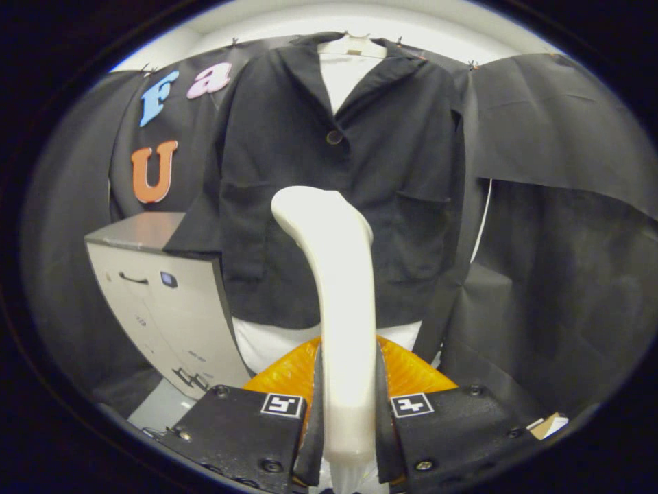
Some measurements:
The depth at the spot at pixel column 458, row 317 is 82.6 centimetres.
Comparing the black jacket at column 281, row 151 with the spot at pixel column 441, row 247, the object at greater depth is the spot at pixel column 441, row 247.
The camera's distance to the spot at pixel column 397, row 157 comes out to 28.1 centimetres.
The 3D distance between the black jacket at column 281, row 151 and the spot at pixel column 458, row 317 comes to 99.4 centimetres.
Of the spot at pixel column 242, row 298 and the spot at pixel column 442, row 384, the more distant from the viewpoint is the spot at pixel column 242, row 298.
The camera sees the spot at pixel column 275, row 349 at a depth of 33.8 centimetres.
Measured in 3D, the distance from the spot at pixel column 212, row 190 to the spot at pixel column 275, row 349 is 33.6 centimetres.
